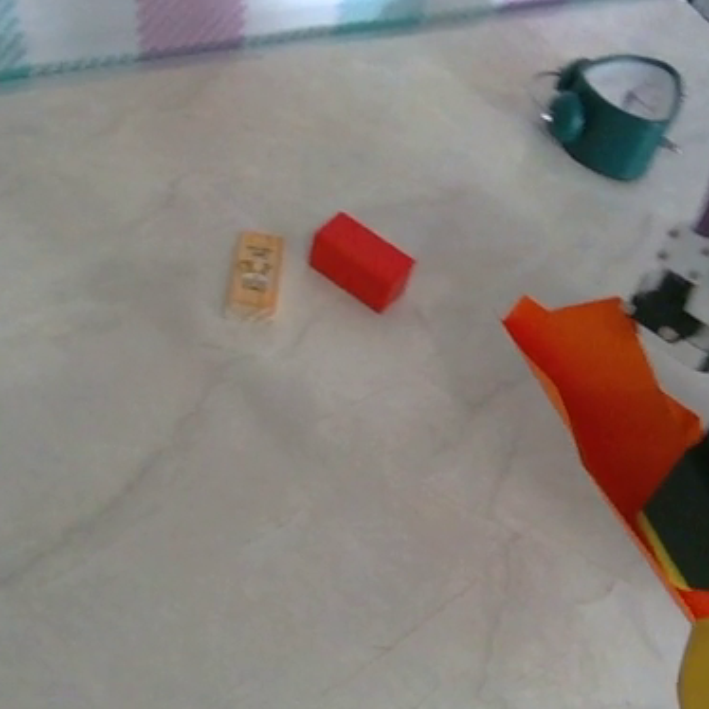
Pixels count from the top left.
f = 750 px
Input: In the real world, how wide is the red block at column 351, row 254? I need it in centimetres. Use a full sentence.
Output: The width across the red block at column 351, row 254 works out to 3.7 centimetres.
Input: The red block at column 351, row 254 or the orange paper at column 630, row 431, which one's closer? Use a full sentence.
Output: Between the orange paper at column 630, row 431 and the red block at column 351, row 254, the one closer to the camera is the orange paper.
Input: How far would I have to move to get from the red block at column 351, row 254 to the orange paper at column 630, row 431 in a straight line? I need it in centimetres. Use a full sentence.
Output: The actual distance between the red block at column 351, row 254 and the orange paper at column 630, row 431 is close to 20.2 centimetres.
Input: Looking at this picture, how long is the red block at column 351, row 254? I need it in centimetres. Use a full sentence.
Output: The longest visible dimension of the red block at column 351, row 254 is 6.3 centimetres.
